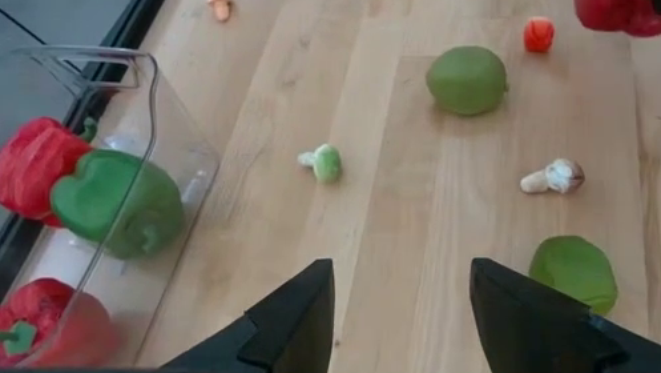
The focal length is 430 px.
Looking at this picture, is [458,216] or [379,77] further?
[379,77]

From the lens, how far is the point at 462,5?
40.7cm

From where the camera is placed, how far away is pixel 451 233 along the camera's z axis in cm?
30.3

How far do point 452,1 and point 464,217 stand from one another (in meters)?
0.227

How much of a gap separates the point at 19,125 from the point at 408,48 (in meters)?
0.354

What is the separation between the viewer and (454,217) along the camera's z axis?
0.308 metres

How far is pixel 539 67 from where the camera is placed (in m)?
0.351

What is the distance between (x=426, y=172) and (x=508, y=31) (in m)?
0.158

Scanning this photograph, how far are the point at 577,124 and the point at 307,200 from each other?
21.6 centimetres

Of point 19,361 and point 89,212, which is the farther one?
point 89,212

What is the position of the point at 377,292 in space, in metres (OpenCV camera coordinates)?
(0.033, 0.074, 0.297)

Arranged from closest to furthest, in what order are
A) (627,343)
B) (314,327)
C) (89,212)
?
(627,343)
(314,327)
(89,212)

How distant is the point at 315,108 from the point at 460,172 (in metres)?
0.145

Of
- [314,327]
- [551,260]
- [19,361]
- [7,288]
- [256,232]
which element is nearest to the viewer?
[314,327]

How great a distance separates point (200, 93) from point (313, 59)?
0.119 metres

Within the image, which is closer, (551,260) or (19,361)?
(551,260)

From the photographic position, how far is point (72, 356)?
0.918 feet

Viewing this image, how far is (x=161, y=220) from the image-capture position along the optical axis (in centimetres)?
33.4

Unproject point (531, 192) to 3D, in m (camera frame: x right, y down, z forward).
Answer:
(0.145, 0.004, 0.300)

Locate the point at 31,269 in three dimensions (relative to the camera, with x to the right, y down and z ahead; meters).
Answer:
(-0.263, 0.074, 0.394)

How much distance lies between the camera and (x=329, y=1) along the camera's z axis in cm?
46.0

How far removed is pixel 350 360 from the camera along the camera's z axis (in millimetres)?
280

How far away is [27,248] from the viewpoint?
40.4cm
